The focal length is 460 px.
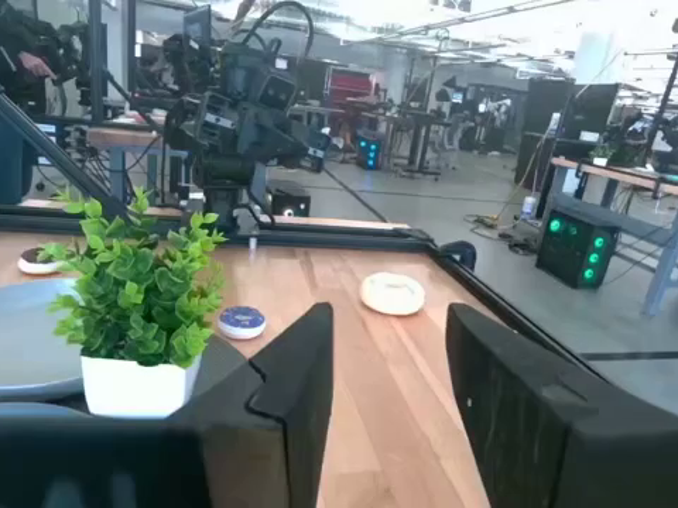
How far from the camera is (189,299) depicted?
0.956ft

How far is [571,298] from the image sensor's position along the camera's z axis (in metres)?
3.319

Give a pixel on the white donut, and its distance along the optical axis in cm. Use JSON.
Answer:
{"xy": [391, 294], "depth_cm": 57.1}

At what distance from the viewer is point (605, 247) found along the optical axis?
11.301 ft

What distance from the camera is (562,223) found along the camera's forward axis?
11.984ft

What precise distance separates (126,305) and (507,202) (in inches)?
203.25

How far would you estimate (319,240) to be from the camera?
2.590ft

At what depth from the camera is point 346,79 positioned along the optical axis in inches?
184.81

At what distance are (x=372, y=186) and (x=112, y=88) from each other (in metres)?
3.226

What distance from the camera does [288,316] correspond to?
535mm

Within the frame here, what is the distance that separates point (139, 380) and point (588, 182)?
169.76 inches

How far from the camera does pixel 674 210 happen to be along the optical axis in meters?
3.329

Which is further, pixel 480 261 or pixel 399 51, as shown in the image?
pixel 399 51

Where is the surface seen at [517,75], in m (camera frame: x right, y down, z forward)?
(1.826, -1.824, 4.694)

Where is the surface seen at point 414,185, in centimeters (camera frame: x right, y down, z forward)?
(82.8, -74.9, 506.4)

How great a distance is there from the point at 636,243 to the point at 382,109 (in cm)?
264.8

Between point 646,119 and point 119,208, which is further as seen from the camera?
point 646,119

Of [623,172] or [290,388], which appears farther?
[623,172]
